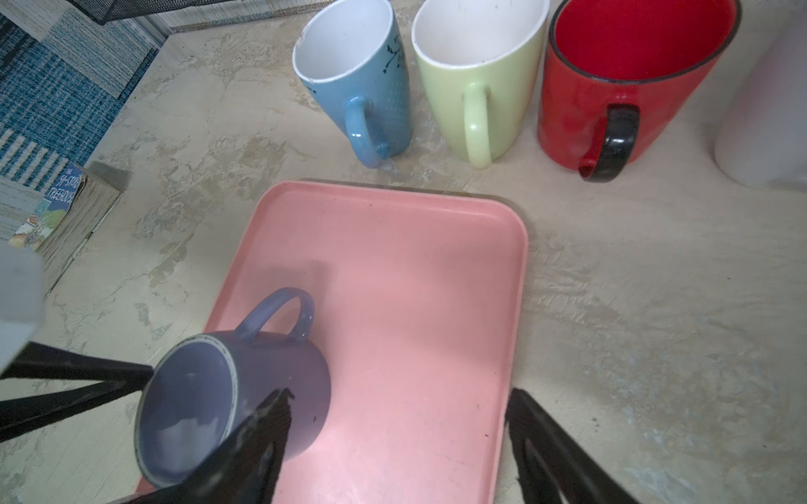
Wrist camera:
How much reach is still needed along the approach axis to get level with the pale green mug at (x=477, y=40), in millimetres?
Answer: 194 millimetres
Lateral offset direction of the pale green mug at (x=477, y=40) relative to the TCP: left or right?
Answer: right
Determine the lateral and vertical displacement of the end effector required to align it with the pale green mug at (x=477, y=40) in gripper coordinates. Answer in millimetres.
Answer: right: 63 millimetres, up: 122 millimetres
